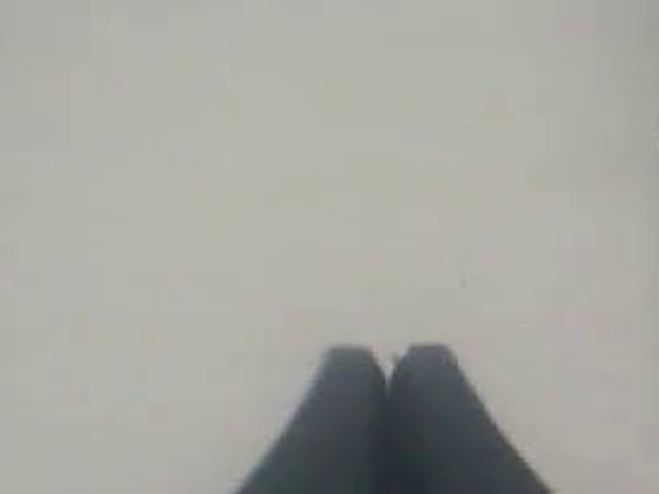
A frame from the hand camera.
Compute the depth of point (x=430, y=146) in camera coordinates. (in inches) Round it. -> 18 in.
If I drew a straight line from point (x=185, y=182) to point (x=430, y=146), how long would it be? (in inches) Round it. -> 4 in.
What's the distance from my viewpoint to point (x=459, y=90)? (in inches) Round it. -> 18 in.
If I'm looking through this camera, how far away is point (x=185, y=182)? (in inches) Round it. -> 18 in.
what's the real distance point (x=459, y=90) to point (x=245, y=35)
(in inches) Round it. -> 4 in.
